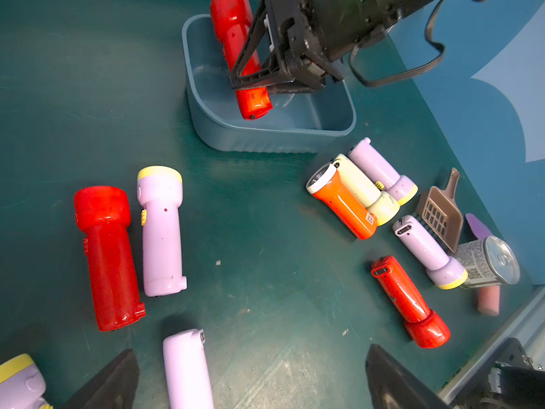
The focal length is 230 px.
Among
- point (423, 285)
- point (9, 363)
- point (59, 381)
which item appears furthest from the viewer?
point (423, 285)

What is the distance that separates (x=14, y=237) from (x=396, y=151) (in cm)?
56.9

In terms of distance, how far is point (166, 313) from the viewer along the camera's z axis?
21.7cm

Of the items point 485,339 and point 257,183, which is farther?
point 485,339

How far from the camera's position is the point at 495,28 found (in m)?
0.51

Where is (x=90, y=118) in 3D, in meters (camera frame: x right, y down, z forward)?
(-0.208, -0.091, 0.244)

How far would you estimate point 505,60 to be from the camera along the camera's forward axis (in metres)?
0.51

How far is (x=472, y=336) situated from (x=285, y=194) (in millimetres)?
380

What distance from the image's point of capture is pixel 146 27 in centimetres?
31.6

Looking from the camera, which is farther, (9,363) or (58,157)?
(58,157)

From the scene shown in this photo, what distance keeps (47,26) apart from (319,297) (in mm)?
456

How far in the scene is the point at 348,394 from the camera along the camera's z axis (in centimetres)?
27.3

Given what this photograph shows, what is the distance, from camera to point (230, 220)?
0.28m

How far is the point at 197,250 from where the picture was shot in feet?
0.82

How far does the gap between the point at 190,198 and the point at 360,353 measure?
0.924ft

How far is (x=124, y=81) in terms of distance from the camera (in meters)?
0.28

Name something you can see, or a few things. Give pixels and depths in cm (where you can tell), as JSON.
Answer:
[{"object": "pink cylinder", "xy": [488, 301], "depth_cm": 40.3}, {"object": "tin can", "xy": [490, 260], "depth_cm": 37.2}, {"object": "brown slotted scoop", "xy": [440, 212], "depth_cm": 45.8}, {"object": "lilac flashlight", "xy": [187, 368], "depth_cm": 18.3}, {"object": "blue-grey storage bin", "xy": [266, 132]}]

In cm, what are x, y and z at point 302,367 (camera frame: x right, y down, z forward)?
(3.4, 17.5, 25.9)
